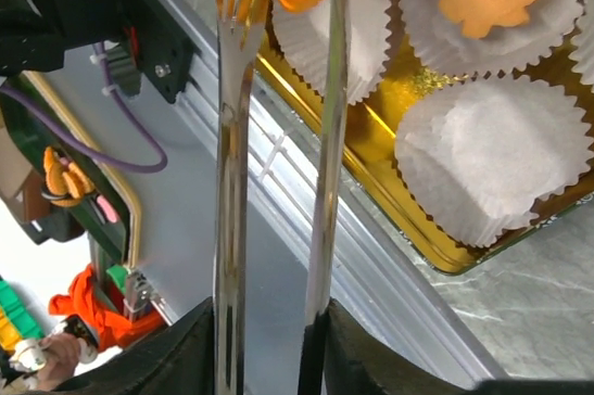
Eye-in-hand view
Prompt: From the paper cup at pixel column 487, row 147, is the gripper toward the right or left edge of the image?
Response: left

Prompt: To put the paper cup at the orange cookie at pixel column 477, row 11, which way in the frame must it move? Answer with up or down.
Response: up

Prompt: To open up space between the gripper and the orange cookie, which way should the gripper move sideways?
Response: left

